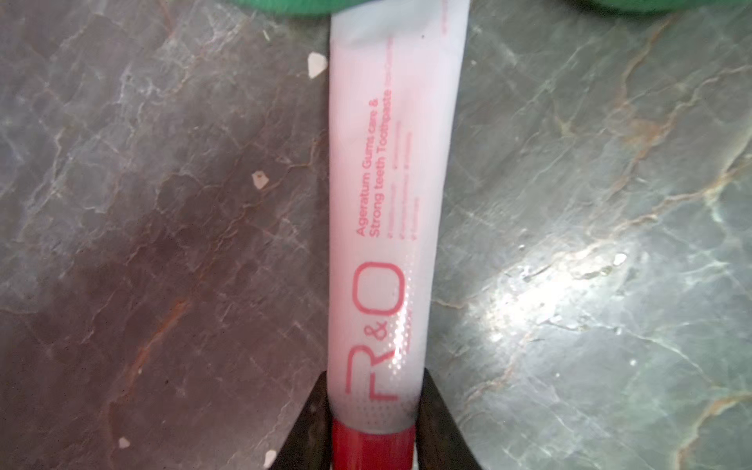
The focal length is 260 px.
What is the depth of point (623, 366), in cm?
9.3
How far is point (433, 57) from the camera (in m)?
0.086
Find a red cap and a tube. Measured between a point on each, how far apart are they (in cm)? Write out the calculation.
Red cap: at (364, 451), depth ≈ 7.3 cm
Tube: at (398, 41), depth ≈ 8.7 cm
Offset across the image ≈ 11.6 cm
Depth offset = 8.7 - 7.3 = 1.4 cm
Distance = √(offset across the image² + depth offset²) = √(11.6² + 1.4²) = 11.7 cm
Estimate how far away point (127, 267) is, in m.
0.125
